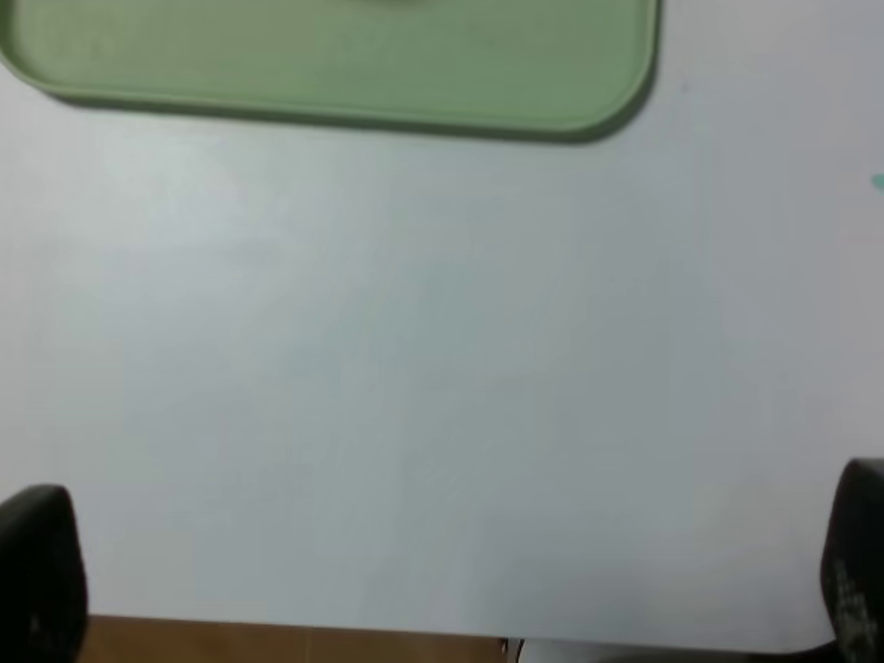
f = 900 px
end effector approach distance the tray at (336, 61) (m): 0.286
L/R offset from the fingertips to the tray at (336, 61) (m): left by 0.035
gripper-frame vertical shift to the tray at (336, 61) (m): up by 0.028
